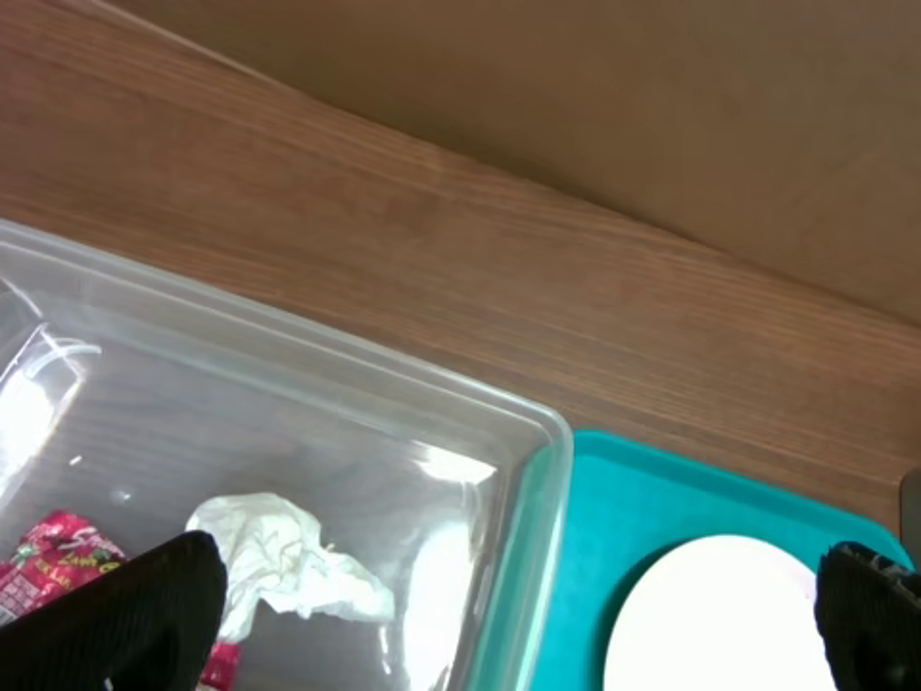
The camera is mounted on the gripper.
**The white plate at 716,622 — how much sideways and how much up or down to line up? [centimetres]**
right by 12.8 centimetres, then down by 27.2 centimetres

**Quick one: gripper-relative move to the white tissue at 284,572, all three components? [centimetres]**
left by 12.0 centimetres, then down by 16.8 centimetres, then forward by 16.0 centimetres

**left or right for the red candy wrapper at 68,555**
left

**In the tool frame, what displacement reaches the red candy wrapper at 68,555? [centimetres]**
left by 22.5 centimetres, then down by 15.4 centimetres, then forward by 15.7 centimetres

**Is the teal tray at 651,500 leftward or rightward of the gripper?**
right

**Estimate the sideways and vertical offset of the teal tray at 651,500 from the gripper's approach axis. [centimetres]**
right by 8.8 centimetres, then down by 21.2 centimetres

